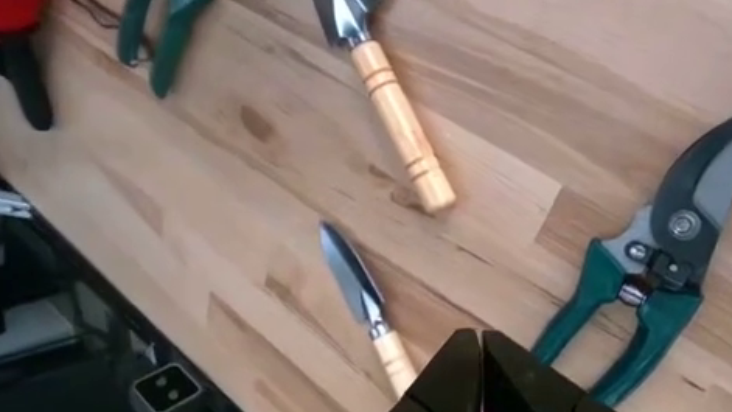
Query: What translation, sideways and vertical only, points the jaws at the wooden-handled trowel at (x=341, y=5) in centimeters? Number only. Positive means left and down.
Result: (+6.1, -8.9)
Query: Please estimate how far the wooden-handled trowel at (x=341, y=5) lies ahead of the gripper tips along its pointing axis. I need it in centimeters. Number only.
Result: 19.2
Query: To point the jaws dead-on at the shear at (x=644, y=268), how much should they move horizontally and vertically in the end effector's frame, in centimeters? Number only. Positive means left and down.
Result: (-7.8, +2.2)
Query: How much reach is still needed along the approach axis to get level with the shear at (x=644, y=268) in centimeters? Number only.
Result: 10.7
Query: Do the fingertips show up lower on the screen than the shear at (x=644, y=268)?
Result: yes
